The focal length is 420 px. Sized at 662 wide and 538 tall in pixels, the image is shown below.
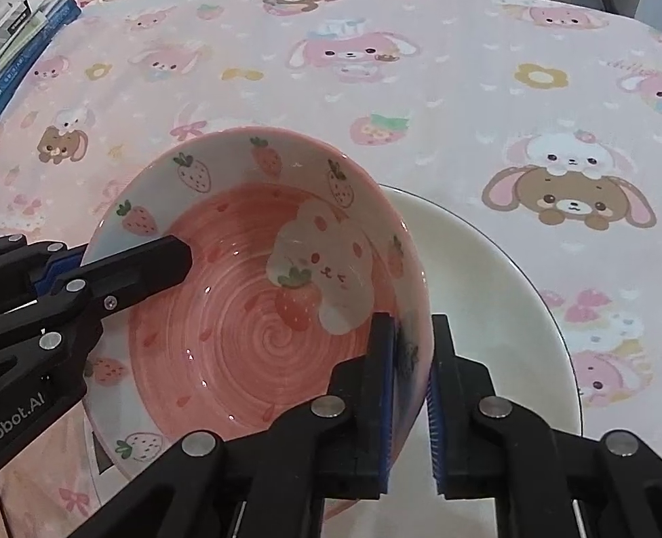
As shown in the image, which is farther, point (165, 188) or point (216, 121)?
point (216, 121)

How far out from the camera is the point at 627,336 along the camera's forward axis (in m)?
0.162

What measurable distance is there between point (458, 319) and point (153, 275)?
0.376 feet

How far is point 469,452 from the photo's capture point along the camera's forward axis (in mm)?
72

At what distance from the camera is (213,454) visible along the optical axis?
0.237 feet

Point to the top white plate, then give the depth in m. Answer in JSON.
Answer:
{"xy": [497, 308], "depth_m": 0.145}

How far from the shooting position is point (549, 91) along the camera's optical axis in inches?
8.60

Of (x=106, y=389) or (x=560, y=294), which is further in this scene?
(x=560, y=294)

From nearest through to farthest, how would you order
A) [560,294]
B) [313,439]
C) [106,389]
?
[313,439] → [106,389] → [560,294]

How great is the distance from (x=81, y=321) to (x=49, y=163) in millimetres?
295

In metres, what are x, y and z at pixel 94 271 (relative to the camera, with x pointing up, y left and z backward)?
(-0.003, 0.079, -0.123)

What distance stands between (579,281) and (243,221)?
15.8 centimetres

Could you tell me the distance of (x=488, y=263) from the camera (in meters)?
0.149

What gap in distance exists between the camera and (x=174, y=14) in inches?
13.69

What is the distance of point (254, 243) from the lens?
16.4 cm

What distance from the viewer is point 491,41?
0.242 m

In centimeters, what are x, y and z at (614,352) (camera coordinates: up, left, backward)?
(-4.4, -13.1, -16.2)

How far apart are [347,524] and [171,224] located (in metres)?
0.136
